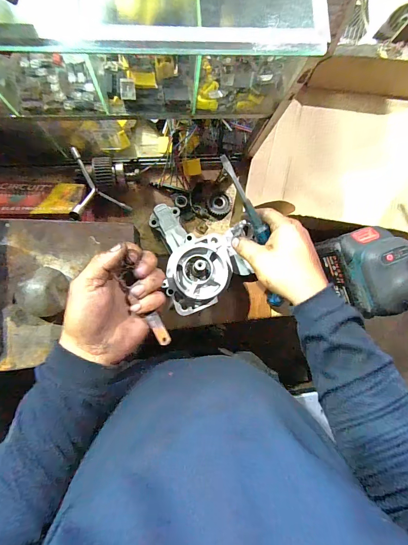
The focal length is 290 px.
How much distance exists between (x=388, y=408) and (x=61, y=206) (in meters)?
0.459

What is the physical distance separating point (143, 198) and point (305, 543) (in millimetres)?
458

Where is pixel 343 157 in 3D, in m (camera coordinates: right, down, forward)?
(0.244, -0.202, 0.509)

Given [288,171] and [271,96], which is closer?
[271,96]

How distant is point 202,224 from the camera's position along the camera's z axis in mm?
498

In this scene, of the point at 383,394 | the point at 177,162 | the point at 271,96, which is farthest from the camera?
the point at 177,162

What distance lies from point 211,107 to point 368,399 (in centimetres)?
36.8

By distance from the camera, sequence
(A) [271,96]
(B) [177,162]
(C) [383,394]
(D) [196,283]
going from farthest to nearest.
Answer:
(B) [177,162]
(D) [196,283]
(A) [271,96]
(C) [383,394]

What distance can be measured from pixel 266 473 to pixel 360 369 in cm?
15.7

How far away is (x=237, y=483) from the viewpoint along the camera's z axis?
0.647 feet

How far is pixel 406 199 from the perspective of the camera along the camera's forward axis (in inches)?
18.25

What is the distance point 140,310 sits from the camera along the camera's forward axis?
0.318 meters

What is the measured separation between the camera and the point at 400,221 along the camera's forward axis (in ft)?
1.518

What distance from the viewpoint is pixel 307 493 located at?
19.1 centimetres

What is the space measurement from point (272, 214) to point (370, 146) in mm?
283

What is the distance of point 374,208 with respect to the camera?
47.7cm

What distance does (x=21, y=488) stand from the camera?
25.6 centimetres

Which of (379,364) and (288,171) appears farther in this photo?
(288,171)

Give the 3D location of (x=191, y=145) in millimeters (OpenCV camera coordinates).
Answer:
(-20, -208, 474)

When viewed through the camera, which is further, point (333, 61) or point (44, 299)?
point (333, 61)

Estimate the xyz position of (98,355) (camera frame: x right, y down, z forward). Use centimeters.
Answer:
(-10.7, 8.3, 29.3)

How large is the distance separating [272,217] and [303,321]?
131mm

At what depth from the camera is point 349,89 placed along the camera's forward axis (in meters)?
0.496
